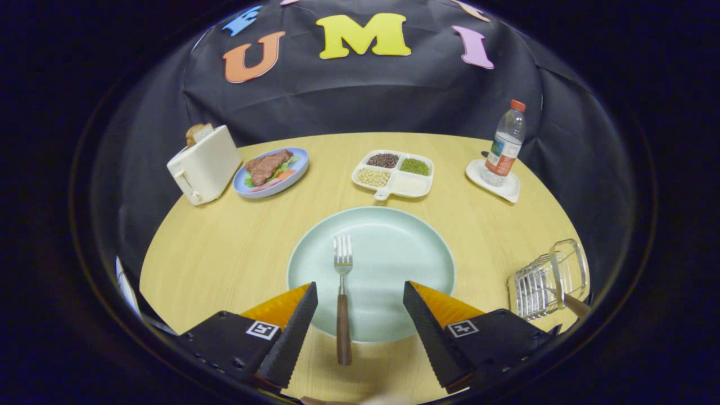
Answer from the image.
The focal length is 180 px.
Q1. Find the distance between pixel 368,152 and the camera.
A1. 0.487 metres

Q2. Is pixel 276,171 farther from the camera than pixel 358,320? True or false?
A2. true

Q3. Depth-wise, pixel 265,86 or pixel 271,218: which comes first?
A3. pixel 271,218

